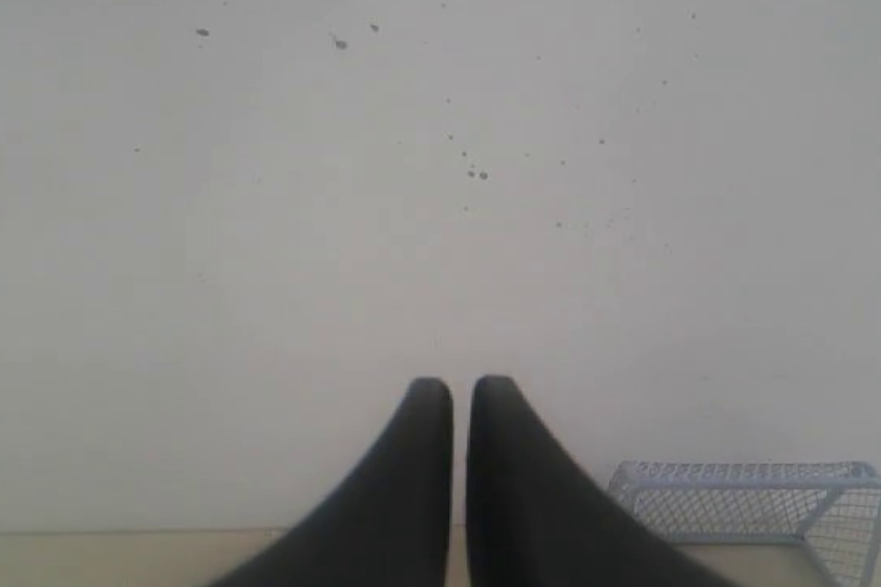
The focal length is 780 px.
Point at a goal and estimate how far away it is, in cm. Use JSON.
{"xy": [755, 519], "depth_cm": 69.8}
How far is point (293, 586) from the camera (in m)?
0.06
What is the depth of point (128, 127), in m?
0.56
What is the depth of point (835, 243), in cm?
63.8
